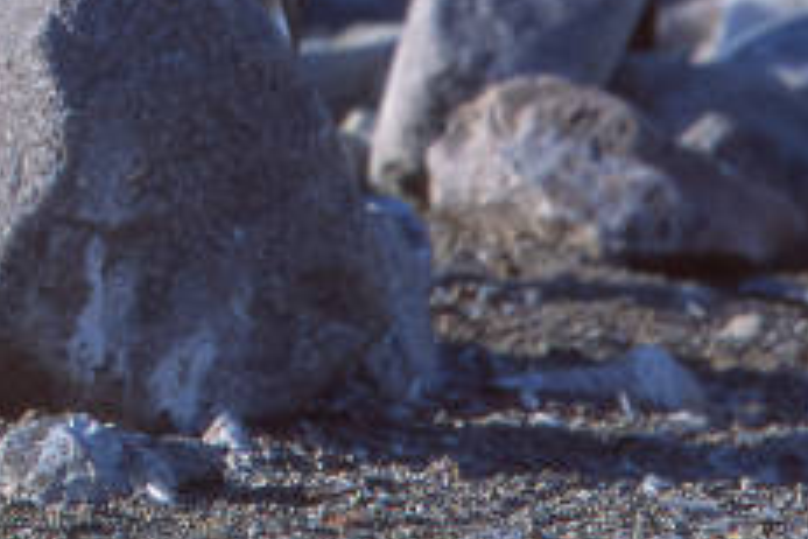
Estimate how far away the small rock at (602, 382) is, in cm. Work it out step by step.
Edges: (501, 380), (707, 400)
Actual span ≈ 33.0 cm
Span in pixels = √((707 - 501)² + (400 - 380)²) = 207 px
Focal length ≈ 5520 px
Depth = focal length × actual span / span in pixels = 5520 × 33.0 / 207 = 880.0 cm
